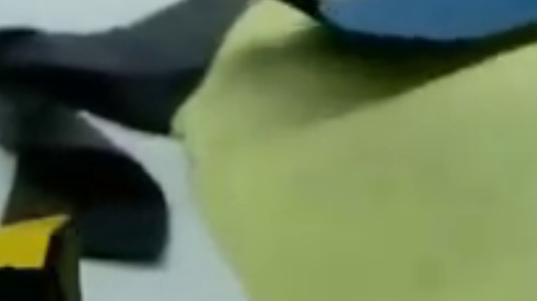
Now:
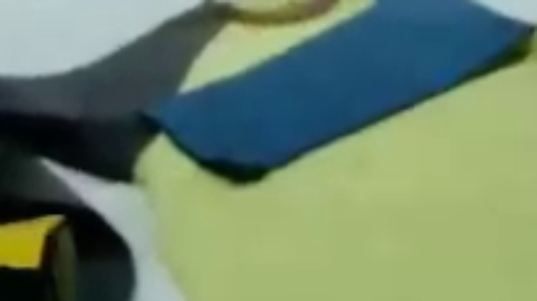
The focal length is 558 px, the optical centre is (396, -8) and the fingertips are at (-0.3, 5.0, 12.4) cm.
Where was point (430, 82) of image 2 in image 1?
[467, 52]
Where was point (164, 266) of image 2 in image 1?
[200, 217]
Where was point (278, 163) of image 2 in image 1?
[315, 124]
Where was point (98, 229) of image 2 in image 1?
[135, 178]
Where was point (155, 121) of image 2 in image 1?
[194, 79]
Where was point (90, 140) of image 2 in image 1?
[128, 94]
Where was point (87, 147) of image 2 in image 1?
[126, 101]
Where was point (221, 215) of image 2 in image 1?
[257, 172]
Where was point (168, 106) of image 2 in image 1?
[208, 64]
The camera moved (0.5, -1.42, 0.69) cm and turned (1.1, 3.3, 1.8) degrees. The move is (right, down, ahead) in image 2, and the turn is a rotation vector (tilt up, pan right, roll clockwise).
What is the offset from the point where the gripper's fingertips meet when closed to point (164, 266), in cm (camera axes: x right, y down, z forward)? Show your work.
Same point in image 1: (200, 217)
Lens distortion: too large to triangulate
Depth ~ 22.4 cm
Right of the camera ~ -10.9 cm
Down from the camera ~ 12.9 cm
Offset = (right, down, depth) - fingertips = (-10.9, 12.9, 22.4) - (-0.3, 5.0, 12.4) = (-10.6, 7.9, 10.0) cm
If I closed now, would that point be between the fingertips? no
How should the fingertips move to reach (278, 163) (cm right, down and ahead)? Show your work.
Same point in image 1: (315, 124)
Lens distortion: too large to triangulate
Depth ~ 29.3 cm
Right of the camera ~ -6.5 cm
Down from the camera ~ 9.5 cm
Offset = (right, down, depth) - fingertips = (-6.5, 9.5, 29.3) - (-0.3, 5.0, 12.4) = (-6.2, 4.5, 16.9) cm
If I closed now, would that point be between the fingertips? no
